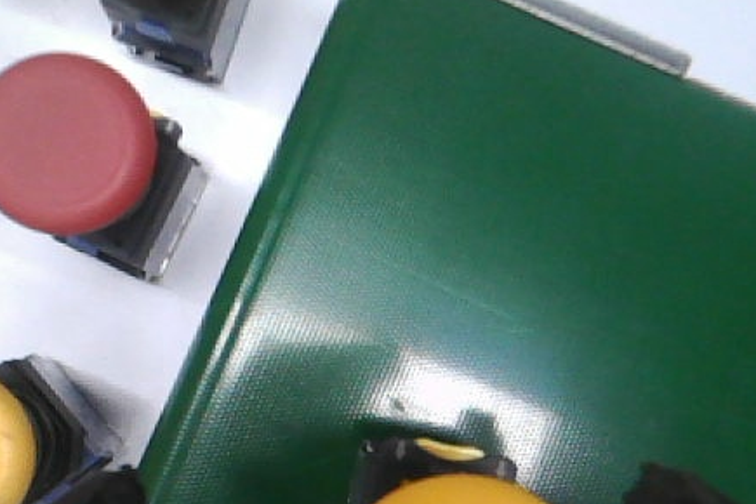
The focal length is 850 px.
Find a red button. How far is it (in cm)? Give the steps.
Pixel: (63, 143)
Edge pixels: (62, 54), (62, 233)
Size in pixels = 233 - 54 = 179 px
Real size ≈ 3.8 cm
Depth = focal length × real size / size in pixels = 850 × 3.8 / 179 = 18.0 cm
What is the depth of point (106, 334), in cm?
25.3
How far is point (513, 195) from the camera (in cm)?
19.1
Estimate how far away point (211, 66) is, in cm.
24.1
